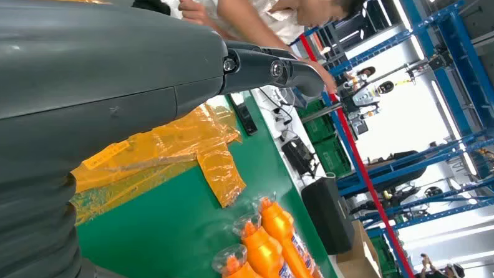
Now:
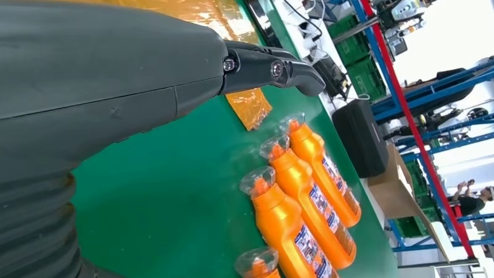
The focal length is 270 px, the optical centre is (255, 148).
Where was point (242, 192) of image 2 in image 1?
[214, 270]
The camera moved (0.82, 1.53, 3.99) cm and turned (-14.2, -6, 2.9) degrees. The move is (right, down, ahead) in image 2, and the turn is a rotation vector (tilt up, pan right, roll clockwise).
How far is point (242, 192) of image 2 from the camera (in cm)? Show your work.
In image 1: (214, 270)
Lens distortion: small
Corrected for the turn = (214, 270) rotated by (14.2, 6, -2.9) degrees = (249, 196)
Shift in x = 249 − 242 = 7 px, too small to triangulate
Estimated depth ≈ 41.0 cm
